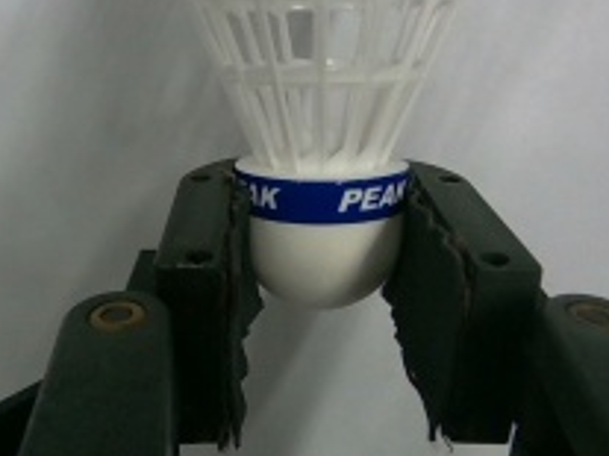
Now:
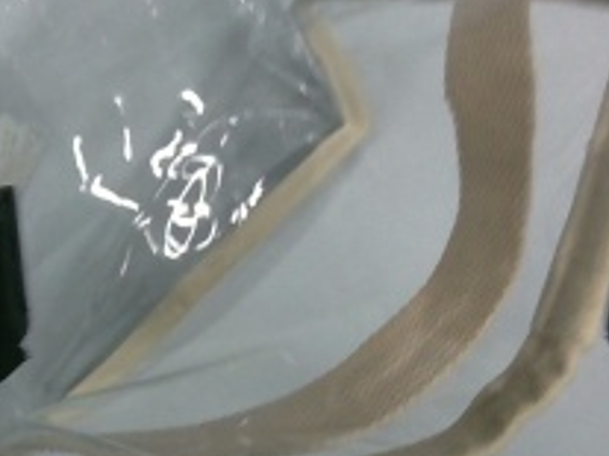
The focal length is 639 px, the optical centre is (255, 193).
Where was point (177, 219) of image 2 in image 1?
out of view
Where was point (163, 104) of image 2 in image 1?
out of view
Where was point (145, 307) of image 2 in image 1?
out of view
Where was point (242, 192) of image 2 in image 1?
out of view
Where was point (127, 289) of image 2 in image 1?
out of view
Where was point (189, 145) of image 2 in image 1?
out of view
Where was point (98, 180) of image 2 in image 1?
out of view
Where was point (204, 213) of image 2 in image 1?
out of view
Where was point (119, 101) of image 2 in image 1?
out of view
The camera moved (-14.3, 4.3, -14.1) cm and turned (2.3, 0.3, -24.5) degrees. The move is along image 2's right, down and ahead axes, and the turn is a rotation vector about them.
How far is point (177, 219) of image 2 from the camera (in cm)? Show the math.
Match in image 1: out of view, so can't triangulate
Depth ≈ 27.5 cm
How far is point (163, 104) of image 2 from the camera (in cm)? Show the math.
Match in image 1: out of view, so can't triangulate
Depth ≈ 27.8 cm
